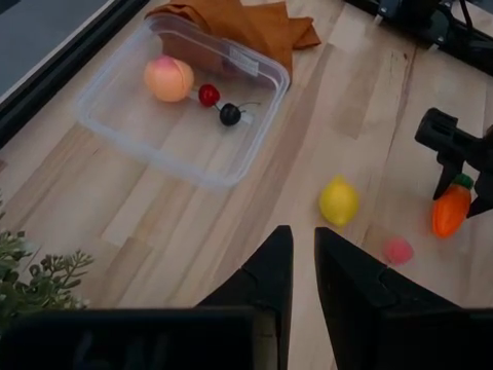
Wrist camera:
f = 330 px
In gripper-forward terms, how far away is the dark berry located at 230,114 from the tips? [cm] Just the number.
29.5
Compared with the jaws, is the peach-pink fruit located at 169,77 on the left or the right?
left
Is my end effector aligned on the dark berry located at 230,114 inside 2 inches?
No.
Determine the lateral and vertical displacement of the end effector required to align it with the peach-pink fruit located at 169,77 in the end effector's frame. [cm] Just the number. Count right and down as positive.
-12.3, -4.6
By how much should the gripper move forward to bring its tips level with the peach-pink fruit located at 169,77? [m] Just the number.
0.277
